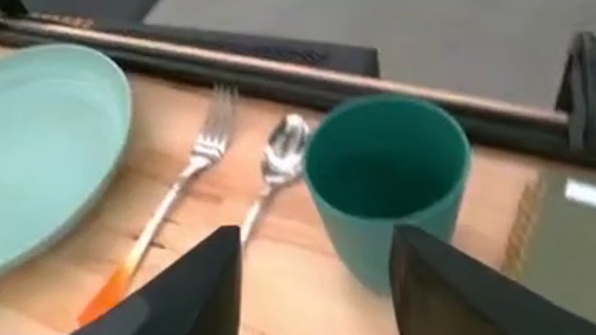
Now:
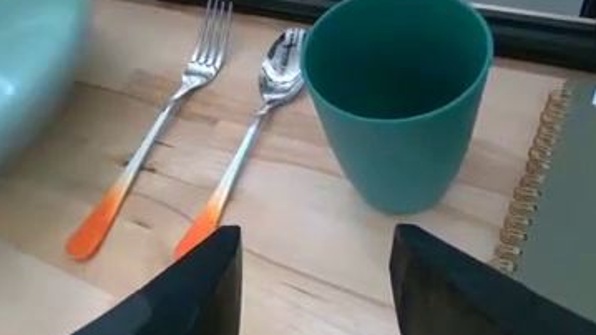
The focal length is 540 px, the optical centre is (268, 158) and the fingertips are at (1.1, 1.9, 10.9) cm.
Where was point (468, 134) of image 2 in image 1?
[450, 229]
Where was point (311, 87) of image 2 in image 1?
[310, 183]
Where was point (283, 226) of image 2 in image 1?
[282, 303]
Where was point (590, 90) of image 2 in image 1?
[562, 181]
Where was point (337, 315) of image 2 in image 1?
out of view
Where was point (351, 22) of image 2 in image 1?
[346, 130]
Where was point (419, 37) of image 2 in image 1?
[406, 142]
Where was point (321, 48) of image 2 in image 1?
[319, 152]
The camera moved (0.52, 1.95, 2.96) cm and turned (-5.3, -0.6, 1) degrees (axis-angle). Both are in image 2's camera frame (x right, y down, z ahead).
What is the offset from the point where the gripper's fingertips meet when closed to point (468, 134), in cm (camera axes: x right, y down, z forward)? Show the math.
Match in image 1: (450, 229)
Lens distortion: small
With the camera's turn undone = (450, 229) rotated by (5.3, 0.6, -1) degrees = (456, 176)
Shift in y = 176 - 134 = 42 px
Pixels from centre = 176 - 158 = 18 px
Depth = (focal length * move down - pixels from centre * move ahead) / shift = (540 * 1.95 - 18 * 2.96) / 42 = (1053 - 53.28) / 42 = 999.72 / 42 = 23.8 cm
Right of the camera = (x - centre x) * depth / focal length = (468 - 268) * 23.8 / 540 = 8.8 cm
Down from the camera = (y - centre y) * depth / focal length = (134 - 158) * 23.8 / 540 = -1.1 cm
Offset = (right, down, depth) - fingertips = (8.8, -1.1, 23.8) - (1.1, 1.9, 10.9) = (7.7, -3.0, 12.9) cm
Would the fingertips close on that exact spot? no
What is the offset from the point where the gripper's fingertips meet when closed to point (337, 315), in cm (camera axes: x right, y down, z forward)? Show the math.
Match in image 1: out of view, so can't triangulate
Depth ~ 27.1 cm
Right of the camera = (x - centre x) * depth / focal length = (337 - 268) * 27.1 / 540 = 3.5 cm
Down from the camera = (y - centre y) * depth / focal length = (315 - 158) * 27.1 / 540 = 7.9 cm
Offset = (right, down, depth) - fingertips = (3.5, 7.9, 27.1) - (1.1, 1.9, 10.9) = (2.4, 6.0, 16.2) cm
Would the fingertips close on that exact spot? no
